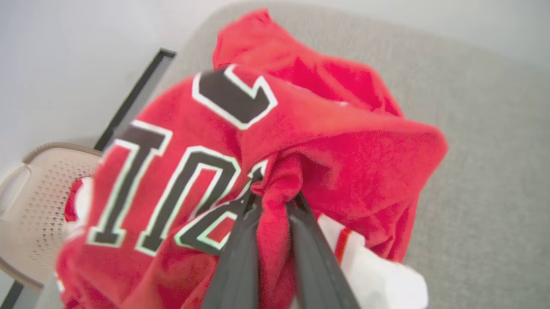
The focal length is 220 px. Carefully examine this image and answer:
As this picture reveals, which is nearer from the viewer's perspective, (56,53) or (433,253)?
(433,253)

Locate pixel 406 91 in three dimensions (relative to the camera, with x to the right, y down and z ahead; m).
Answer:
(0.113, -0.054, 0.179)

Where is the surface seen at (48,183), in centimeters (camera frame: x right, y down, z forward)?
(-43.9, 5.7, 39.4)

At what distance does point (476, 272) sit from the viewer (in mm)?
132

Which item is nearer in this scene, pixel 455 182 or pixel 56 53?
pixel 455 182

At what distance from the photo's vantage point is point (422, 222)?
14.5 cm

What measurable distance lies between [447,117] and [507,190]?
0.067 metres

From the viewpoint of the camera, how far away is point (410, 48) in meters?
0.195

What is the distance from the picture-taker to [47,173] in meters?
0.387

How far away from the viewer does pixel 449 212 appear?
0.145 m

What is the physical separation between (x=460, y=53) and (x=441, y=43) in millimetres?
20

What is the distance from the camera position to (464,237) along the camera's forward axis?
139mm

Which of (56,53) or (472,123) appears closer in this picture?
(472,123)

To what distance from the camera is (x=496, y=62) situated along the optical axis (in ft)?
0.602

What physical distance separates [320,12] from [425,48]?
11.1cm

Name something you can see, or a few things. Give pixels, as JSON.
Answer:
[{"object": "beige perforated basket", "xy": [35, 194]}, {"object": "garment", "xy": [355, 173]}, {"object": "red jersey", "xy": [346, 146]}]

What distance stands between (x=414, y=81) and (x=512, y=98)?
0.084 meters

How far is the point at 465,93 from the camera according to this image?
17.5 cm
